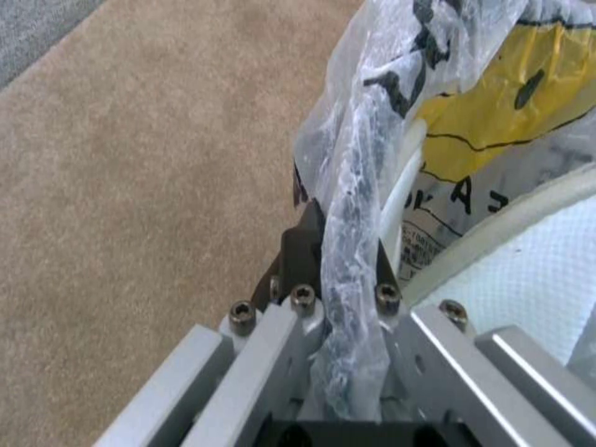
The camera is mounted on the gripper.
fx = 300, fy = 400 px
- Is the crinkly plastic bag at x=354, y=205 more in the foreground than the point at x=121, y=112? Yes or no?
- Yes
- So how far away from us is the point at x=20, y=254 in this picture?
- 0.334 m
- I'd like the distance from the camera to the point at x=121, y=226.
- 0.375 m
- I want to know how far the point at x=357, y=199 is from the camera.
- 0.113 m
